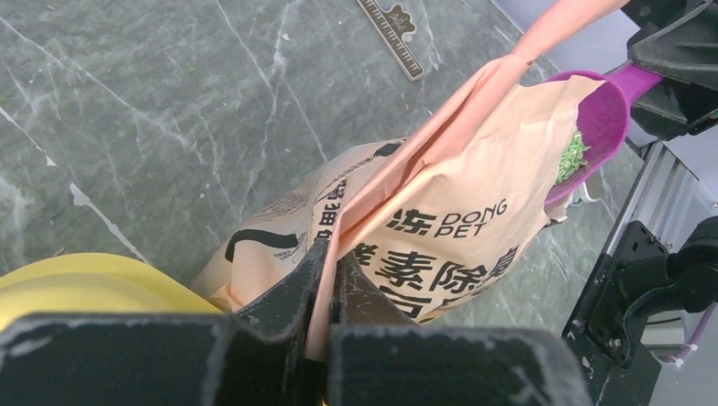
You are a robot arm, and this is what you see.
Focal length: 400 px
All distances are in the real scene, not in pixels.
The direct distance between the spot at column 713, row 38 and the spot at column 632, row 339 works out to 34.0 cm.
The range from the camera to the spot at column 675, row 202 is 60.2 cm.
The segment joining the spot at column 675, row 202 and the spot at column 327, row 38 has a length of 56.7 cm.
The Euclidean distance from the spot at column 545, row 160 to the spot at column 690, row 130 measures 22.5 cm.
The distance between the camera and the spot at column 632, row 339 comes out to 46.0 cm.
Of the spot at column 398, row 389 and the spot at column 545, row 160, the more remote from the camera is the spot at column 545, row 160.
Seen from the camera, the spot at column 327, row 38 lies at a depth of 46.0 cm.
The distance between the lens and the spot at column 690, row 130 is 29.5 cm.
